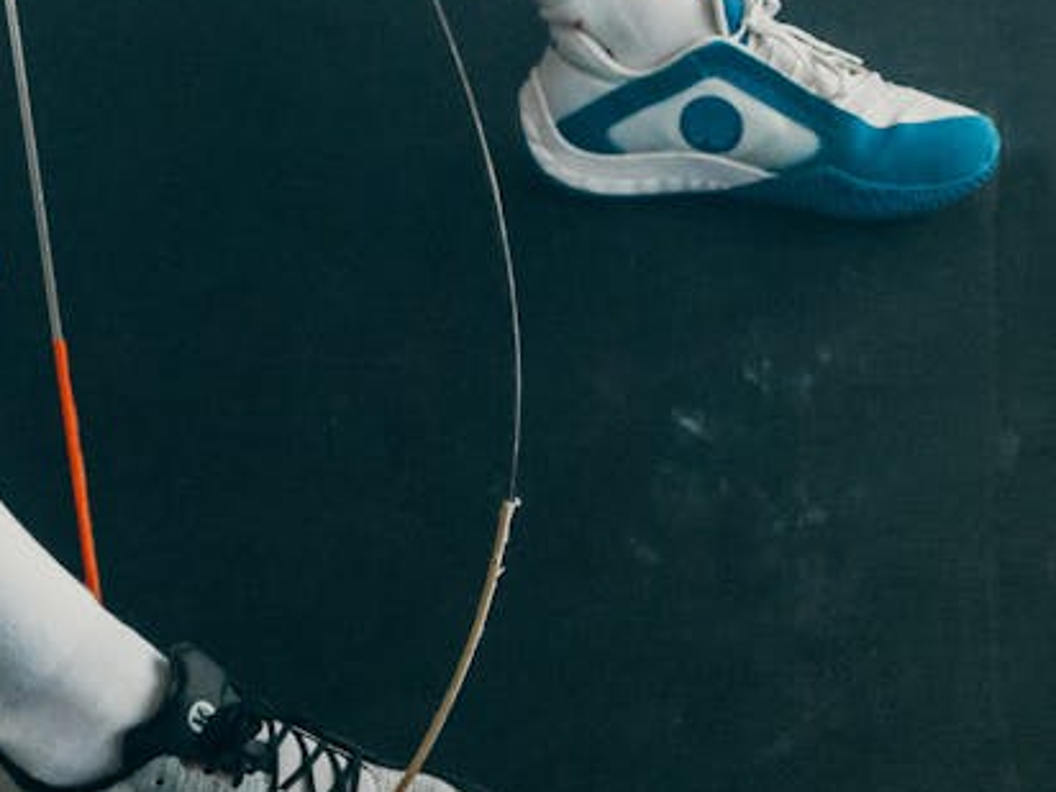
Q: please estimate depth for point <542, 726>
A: 2.20 m
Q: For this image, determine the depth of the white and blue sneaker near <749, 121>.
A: 2.42 m
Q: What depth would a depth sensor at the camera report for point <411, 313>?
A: 2.44 m
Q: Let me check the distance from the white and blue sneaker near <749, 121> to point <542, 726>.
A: 0.39 m
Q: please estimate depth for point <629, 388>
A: 2.37 m
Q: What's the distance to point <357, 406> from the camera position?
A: 2.38 m
